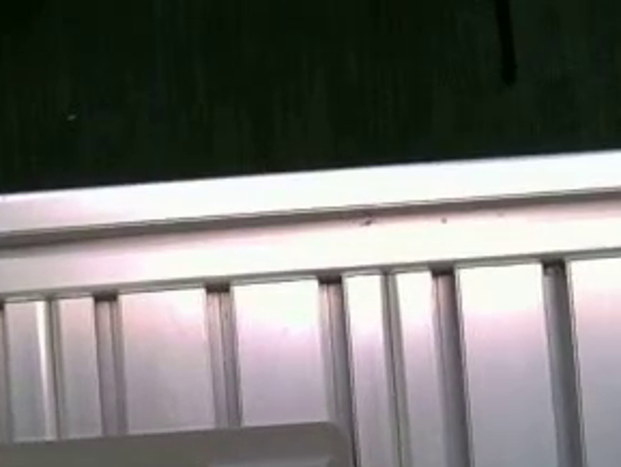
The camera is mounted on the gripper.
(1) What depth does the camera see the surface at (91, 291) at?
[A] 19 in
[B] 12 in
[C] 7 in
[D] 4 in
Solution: B
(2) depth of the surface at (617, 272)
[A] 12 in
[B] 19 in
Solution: A
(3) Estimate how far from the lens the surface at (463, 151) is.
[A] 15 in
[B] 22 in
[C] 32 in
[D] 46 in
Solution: D
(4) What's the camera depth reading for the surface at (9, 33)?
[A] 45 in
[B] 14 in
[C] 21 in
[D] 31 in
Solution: A
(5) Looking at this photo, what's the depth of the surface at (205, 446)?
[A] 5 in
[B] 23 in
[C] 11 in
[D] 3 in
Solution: C
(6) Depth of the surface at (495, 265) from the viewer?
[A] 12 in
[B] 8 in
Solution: A
